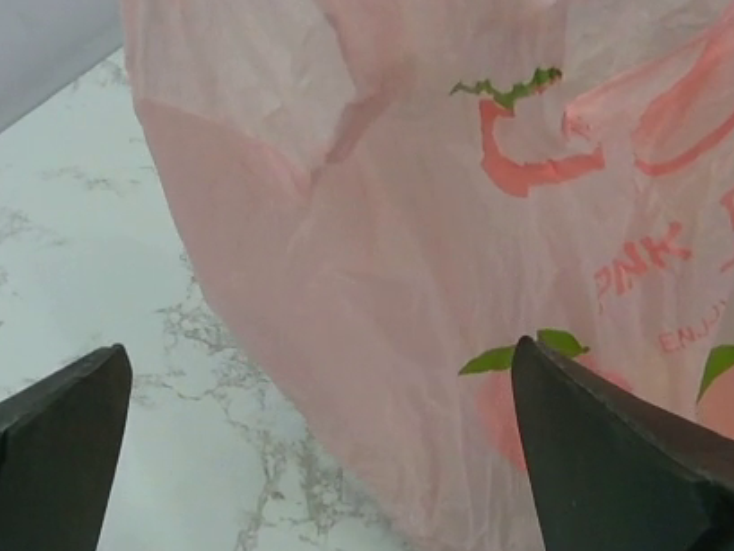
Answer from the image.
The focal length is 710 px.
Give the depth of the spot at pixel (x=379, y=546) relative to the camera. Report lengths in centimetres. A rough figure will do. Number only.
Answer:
39
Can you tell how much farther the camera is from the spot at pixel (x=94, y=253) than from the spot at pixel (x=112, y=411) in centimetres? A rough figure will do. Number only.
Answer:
38
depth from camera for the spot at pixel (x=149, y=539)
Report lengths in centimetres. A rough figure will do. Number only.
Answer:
41
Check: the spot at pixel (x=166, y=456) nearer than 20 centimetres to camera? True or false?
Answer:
False
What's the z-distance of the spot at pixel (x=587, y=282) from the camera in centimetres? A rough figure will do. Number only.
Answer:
25
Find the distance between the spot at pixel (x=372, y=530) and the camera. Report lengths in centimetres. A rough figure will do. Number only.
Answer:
40
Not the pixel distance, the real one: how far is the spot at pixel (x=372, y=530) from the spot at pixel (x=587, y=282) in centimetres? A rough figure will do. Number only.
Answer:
22
